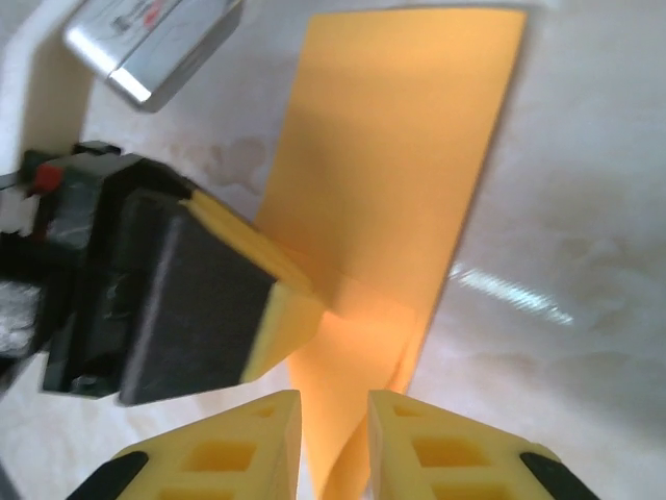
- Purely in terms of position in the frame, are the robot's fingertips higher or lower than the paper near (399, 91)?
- Lower
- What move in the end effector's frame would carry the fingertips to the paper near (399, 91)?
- Right by 25 millimeters; up by 61 millimeters; forward by 102 millimeters
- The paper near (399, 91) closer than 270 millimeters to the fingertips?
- Yes
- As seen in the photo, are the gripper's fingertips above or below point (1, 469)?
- Above
